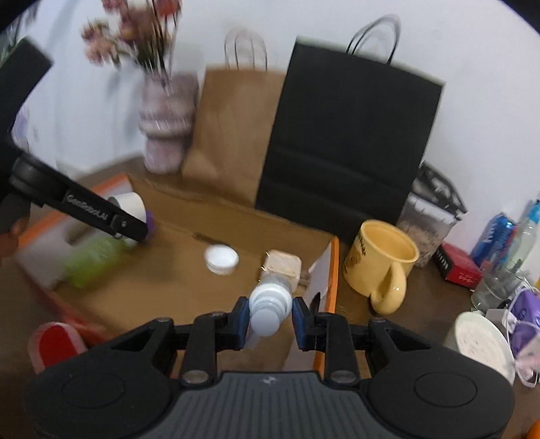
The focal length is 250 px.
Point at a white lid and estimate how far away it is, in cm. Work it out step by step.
Position in the image: (222, 259)
Edges: (211, 271), (229, 246)
Size in pixels = √((229 - 211)² + (271 - 246)²) = 31 px
Actual size ≈ 4.1 cm
Distance from the camera = focal length · actual size / size in pixels = 250 · 4.1 / 31 = 33.1 cm
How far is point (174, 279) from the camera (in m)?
0.29
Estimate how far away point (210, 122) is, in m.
0.48
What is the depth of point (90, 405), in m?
0.04
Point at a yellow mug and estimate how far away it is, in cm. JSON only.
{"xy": [381, 258], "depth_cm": 29.9}
